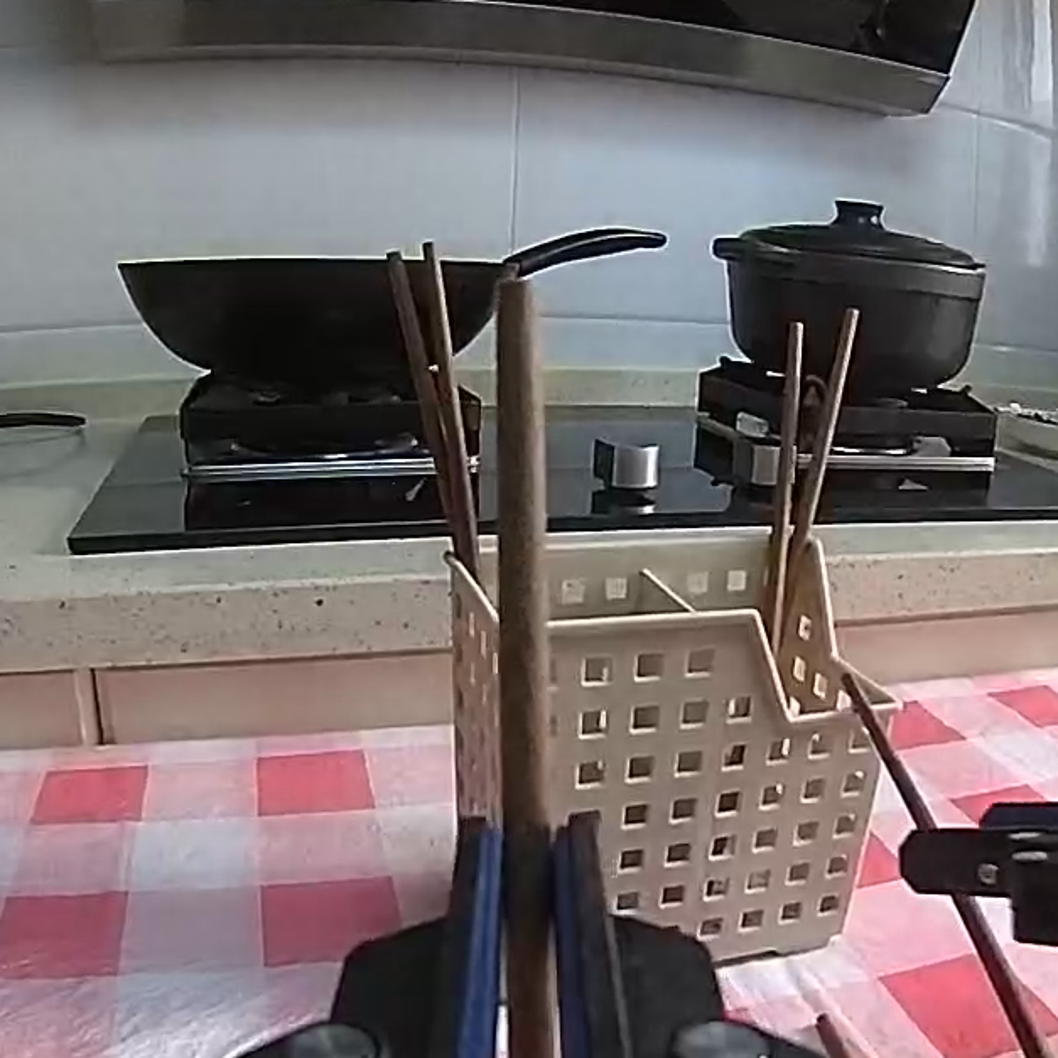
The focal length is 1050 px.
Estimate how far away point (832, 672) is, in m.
0.39
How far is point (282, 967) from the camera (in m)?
0.37
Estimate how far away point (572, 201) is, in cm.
106.5
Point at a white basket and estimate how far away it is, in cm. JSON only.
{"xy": [724, 768], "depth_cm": 34.0}
